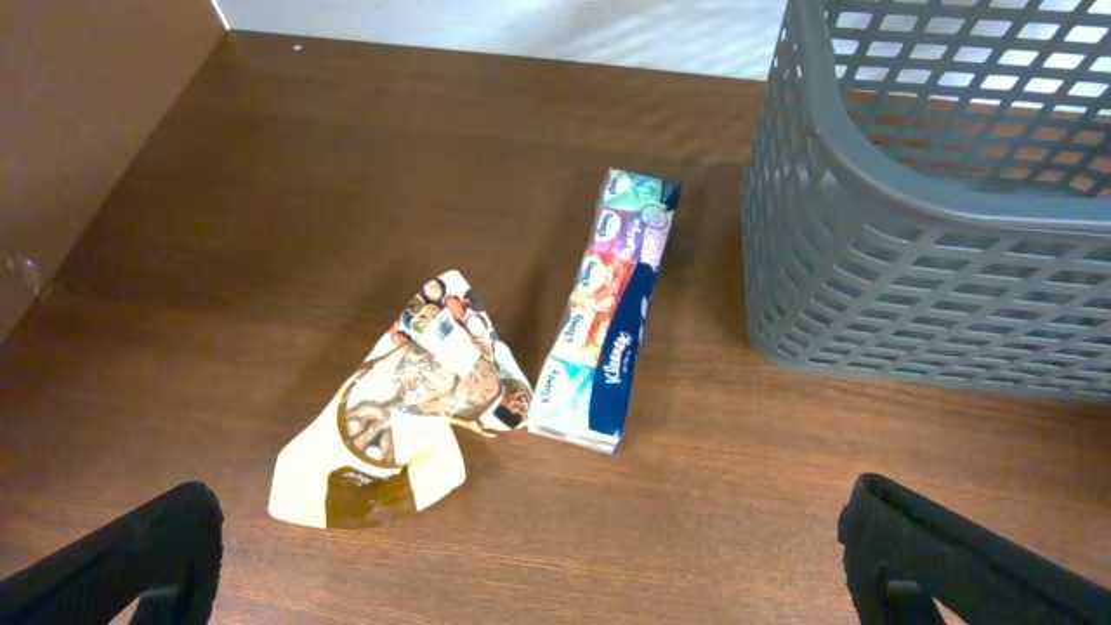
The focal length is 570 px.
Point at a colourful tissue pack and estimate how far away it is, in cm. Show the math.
Location: (584, 384)
Edges: (570, 299), (644, 319)
Span in pixels = sqrt((644 - 570)^2 + (319 - 299)^2) = 77 px
Real span ≈ 6.4 cm
Depth = focal length * real span / span in pixels = 570 * 6.4 / 77 = 47.4 cm
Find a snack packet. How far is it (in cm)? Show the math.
Location: (368, 467)
Edges: (325, 526), (493, 330)
Span in pixels = sqrt((493 - 325)^2 + (526 - 330)^2) = 258 px
Real span ≈ 19.3 cm
Depth = focal length * real span / span in pixels = 570 * 19.3 / 258 = 42.6 cm
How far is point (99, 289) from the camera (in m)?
0.550
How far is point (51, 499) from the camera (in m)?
0.453
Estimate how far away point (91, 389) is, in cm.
50.0
